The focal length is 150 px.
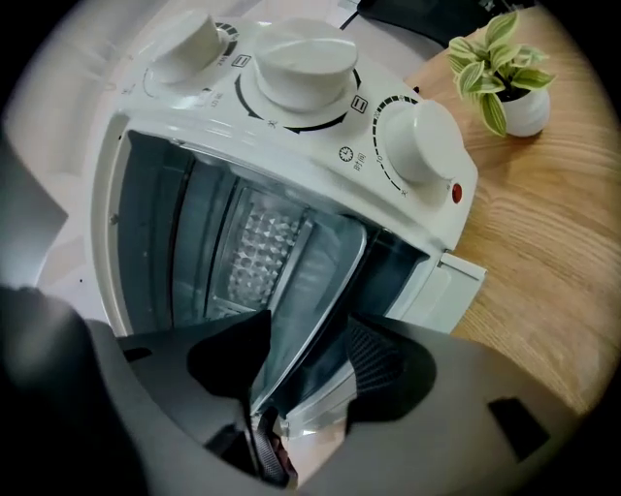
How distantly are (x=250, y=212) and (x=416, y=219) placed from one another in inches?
11.22

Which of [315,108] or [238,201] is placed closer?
[315,108]

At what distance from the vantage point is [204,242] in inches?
9.09

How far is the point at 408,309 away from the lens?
0.293 feet

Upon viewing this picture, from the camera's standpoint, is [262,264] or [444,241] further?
[262,264]

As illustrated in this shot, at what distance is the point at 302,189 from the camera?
6.7 cm

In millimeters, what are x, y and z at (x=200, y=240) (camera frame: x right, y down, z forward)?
(-198, -1, 228)

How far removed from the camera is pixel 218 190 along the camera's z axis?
0.699 ft

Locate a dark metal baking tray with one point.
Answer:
(311,282)

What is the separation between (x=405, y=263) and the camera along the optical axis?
0.097 meters

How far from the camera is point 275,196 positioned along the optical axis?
28.0 centimetres

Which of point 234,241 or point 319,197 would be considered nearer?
point 319,197

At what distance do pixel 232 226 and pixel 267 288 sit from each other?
166 millimetres

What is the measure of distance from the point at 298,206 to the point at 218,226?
0.156m

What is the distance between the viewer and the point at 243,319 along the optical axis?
0.068 metres

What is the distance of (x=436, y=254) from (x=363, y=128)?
9.2 centimetres

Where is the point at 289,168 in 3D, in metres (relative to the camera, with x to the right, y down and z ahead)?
(-0.008, -0.029, 0.055)

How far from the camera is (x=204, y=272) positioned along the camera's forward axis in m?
0.247
